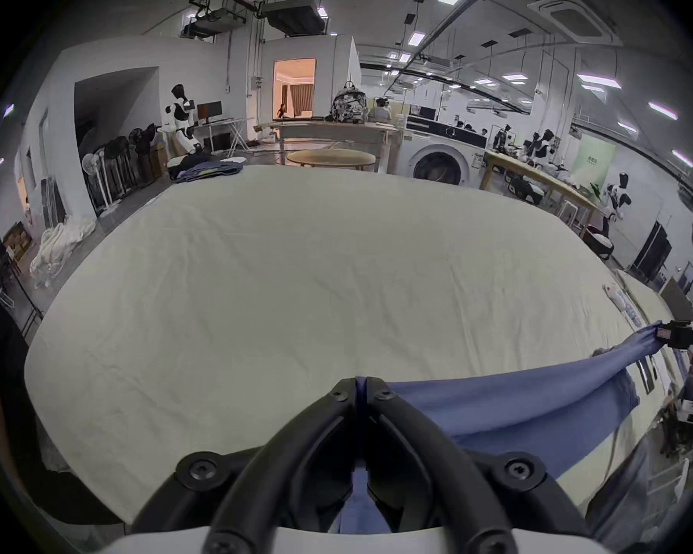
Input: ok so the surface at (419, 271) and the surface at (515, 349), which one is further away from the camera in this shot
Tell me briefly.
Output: The surface at (419, 271), I'd say.
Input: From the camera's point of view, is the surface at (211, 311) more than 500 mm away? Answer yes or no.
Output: no
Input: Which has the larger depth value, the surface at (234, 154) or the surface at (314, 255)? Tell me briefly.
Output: I'd go with the surface at (234, 154).
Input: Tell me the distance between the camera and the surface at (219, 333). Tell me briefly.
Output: The surface at (219, 333) sits about 263 mm away.
